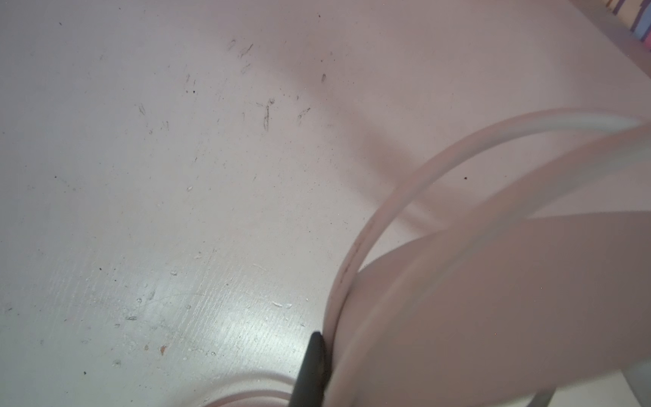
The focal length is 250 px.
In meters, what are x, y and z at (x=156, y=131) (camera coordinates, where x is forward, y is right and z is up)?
(0.187, -0.123, 0.049)

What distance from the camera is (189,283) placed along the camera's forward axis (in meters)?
0.21

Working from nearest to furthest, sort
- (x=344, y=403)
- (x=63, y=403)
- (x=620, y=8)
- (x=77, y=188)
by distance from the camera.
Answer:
(x=344, y=403) < (x=77, y=188) < (x=63, y=403) < (x=620, y=8)

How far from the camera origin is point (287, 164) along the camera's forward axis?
205 millimetres

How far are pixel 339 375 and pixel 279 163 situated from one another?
0.532 feet

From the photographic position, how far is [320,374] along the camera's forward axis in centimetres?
7.2

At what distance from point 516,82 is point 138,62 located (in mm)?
307

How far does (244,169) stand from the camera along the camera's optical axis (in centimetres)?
20.1

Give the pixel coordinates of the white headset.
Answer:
(515, 315)

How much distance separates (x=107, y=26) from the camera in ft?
0.57

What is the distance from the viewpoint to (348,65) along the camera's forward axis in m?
0.20

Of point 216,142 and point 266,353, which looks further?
point 266,353

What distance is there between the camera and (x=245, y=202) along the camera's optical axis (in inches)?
8.07

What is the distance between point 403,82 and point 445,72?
39 mm

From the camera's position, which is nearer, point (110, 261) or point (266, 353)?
point (110, 261)

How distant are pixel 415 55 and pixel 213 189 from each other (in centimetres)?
19.1

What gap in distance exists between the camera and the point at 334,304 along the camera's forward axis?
87mm

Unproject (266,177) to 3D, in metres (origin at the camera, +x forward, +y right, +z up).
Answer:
(0.204, -0.047, 0.019)
